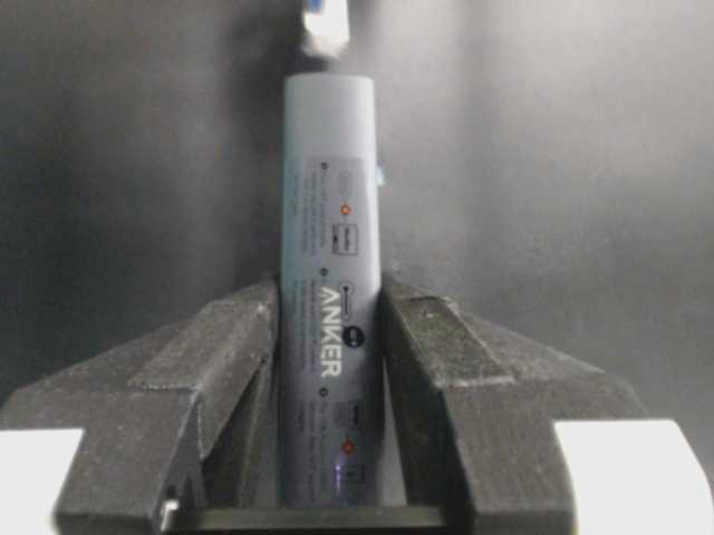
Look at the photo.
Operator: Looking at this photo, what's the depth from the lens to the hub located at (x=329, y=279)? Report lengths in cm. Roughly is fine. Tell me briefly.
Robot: 15cm.
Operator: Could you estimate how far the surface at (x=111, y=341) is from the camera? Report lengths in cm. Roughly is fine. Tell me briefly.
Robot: Roughly 20cm from the viewpoint.
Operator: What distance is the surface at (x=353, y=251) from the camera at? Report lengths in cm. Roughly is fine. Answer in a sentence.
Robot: The camera is 15cm from the surface at (x=353, y=251).
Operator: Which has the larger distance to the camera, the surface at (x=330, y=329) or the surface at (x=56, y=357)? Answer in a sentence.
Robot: That's the surface at (x=56, y=357).
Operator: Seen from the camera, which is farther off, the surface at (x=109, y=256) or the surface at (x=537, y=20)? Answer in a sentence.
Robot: That's the surface at (x=537, y=20).
